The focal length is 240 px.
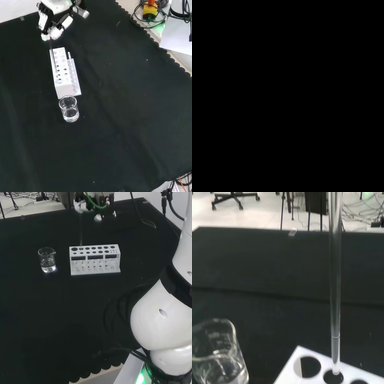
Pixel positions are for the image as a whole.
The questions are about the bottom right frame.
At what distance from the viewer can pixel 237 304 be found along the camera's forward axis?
510 millimetres

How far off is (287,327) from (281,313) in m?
0.04

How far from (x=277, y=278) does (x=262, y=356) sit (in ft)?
0.73

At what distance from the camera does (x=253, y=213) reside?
316.4 centimetres

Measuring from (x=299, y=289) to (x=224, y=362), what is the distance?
258 mm

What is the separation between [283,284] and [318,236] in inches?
10.03

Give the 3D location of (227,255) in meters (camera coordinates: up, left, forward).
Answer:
(0.089, 0.167, 0.685)

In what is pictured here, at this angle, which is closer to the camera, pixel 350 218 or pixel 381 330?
pixel 381 330

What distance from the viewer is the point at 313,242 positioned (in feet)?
2.32

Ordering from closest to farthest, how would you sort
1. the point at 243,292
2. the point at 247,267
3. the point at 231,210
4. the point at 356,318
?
the point at 356,318
the point at 243,292
the point at 247,267
the point at 231,210

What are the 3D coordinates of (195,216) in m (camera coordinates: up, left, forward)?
(0.922, 1.183, 3.252)

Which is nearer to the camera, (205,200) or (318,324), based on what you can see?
(318,324)

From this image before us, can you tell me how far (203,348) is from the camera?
1.121 feet

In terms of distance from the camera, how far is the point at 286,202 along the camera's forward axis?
333.8 cm

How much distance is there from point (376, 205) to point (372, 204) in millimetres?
58

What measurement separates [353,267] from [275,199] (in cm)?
325.9

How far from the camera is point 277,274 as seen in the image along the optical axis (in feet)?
1.93

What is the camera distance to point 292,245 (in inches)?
27.75

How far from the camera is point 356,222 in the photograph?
266.0 cm

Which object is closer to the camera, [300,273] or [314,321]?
[314,321]

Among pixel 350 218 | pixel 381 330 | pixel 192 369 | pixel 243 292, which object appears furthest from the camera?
pixel 350 218

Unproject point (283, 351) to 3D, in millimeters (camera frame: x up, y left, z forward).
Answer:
(-104, 7, 403)

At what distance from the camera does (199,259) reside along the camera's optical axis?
0.68 meters
